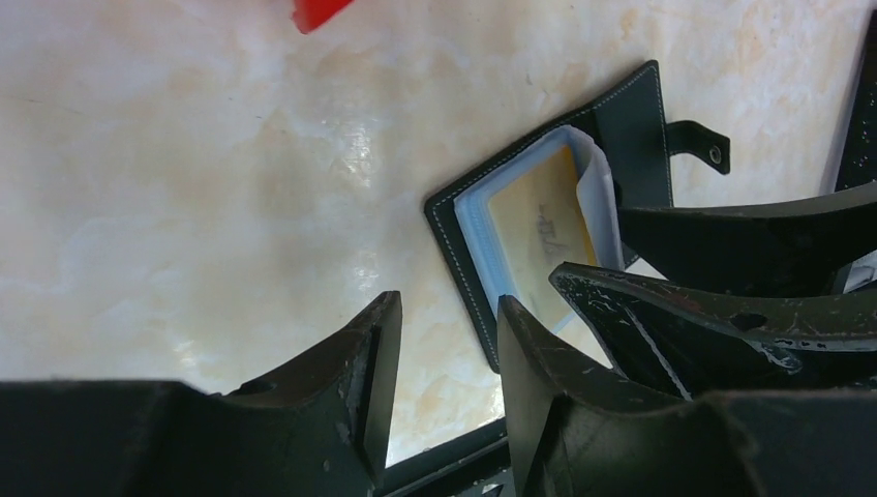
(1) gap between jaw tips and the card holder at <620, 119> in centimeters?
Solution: About 14.7 cm
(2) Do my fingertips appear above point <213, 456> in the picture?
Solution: Yes
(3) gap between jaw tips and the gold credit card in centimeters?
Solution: About 8.0 cm
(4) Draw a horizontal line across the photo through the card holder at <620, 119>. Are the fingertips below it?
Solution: Yes
